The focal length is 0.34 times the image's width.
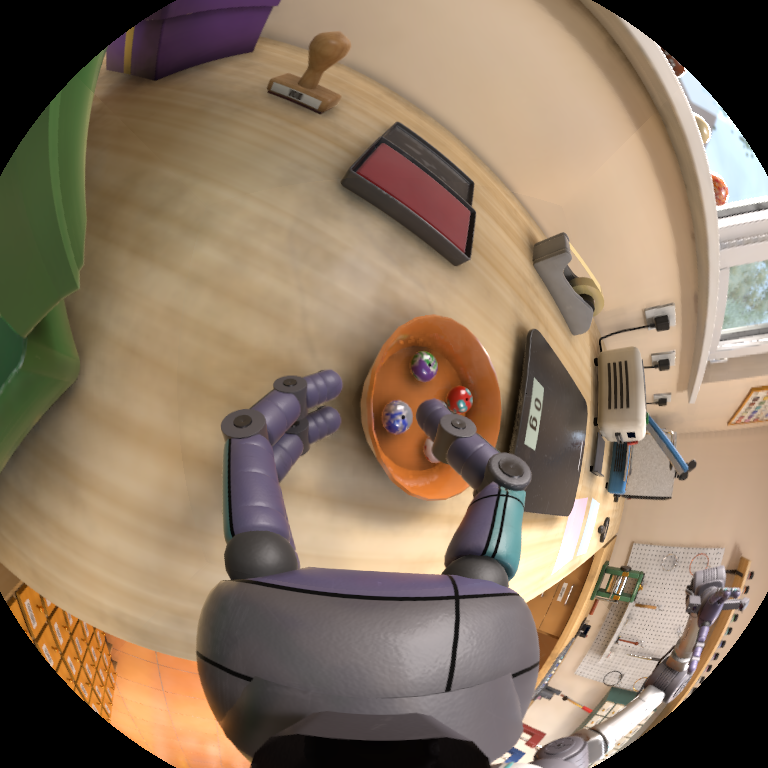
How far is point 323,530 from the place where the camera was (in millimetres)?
117

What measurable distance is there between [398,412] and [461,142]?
0.388m

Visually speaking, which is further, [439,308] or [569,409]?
[569,409]

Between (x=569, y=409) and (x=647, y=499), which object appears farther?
(x=647, y=499)

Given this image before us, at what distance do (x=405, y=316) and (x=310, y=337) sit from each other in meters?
0.062

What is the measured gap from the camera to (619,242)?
28.0 centimetres

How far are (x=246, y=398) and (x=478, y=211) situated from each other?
10.96 inches

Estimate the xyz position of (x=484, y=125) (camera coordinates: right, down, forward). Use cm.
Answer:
(13.6, -35.0, 21.3)

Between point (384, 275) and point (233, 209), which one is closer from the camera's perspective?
point (233, 209)

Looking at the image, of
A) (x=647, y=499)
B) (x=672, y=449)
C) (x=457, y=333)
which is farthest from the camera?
(x=647, y=499)

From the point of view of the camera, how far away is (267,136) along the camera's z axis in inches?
4.37

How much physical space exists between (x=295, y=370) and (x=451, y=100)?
0.394 meters

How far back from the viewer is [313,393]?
0.079 meters

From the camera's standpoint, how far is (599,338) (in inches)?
19.54

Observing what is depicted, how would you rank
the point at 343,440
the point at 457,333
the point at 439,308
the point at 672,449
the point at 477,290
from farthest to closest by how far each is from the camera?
the point at 672,449, the point at 477,290, the point at 439,308, the point at 457,333, the point at 343,440

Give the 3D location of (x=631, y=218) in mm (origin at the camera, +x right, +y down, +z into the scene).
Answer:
(399, -267, 226)

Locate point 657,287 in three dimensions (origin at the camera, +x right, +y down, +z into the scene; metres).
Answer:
(0.558, -0.197, 0.300)

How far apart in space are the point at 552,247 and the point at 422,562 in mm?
372

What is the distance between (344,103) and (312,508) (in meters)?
0.334

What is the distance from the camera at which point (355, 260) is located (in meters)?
0.141

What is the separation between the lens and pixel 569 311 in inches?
12.11

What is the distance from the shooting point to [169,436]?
8.4cm

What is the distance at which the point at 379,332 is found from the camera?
0.477ft
